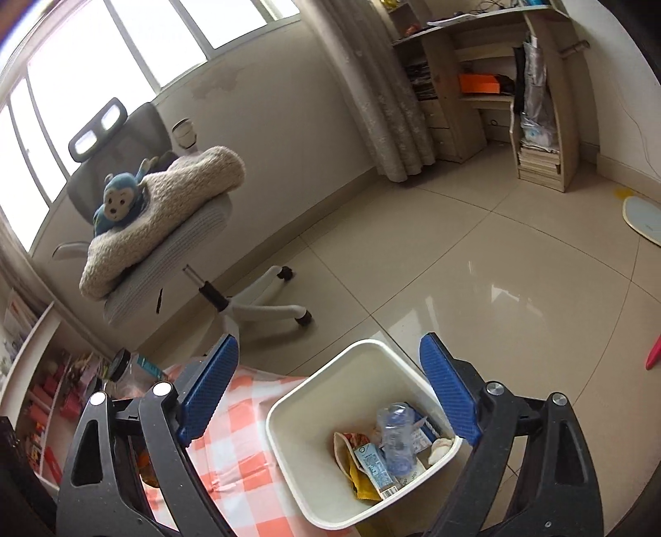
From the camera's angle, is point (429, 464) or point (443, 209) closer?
point (429, 464)

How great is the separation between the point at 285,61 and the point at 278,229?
3.011 feet

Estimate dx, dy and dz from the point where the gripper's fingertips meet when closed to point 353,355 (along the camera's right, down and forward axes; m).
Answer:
(0.033, 0.093, 0.240)

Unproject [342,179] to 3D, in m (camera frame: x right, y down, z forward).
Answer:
(0.064, -0.500, 1.345)

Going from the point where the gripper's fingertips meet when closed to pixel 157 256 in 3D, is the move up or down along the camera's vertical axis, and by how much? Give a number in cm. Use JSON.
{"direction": "up", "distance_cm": 6.6}

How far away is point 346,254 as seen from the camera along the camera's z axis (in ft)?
3.40

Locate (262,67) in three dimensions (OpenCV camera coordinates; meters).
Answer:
(-0.335, -0.999, 0.924)

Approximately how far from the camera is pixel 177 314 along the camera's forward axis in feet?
4.18

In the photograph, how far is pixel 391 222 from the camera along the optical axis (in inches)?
41.28

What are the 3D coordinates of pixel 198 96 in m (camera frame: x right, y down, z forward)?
(-0.630, -0.823, 0.880)

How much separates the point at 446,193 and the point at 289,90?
2.989ft

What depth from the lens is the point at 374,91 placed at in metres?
0.91

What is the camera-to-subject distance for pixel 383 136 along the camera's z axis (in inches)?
40.66

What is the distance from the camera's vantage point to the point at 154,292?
48.9cm

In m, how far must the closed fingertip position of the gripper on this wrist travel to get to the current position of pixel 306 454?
0.34

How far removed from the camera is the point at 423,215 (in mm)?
977

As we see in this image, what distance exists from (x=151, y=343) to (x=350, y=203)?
4.835 feet

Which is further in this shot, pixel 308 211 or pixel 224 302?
pixel 308 211

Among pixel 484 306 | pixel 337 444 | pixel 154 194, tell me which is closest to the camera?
pixel 337 444

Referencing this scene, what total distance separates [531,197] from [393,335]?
0.76 m

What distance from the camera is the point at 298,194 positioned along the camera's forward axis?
4.244 ft

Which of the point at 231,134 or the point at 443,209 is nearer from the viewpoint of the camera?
the point at 443,209

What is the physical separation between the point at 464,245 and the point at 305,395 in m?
0.68

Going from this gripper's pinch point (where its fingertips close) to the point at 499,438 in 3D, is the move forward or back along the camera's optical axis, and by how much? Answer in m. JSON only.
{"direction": "back", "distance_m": 0.082}

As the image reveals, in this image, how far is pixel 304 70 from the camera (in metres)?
1.00

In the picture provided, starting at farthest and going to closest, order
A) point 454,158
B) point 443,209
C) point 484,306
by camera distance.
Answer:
point 454,158
point 443,209
point 484,306

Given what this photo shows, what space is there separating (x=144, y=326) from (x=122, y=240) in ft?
3.52
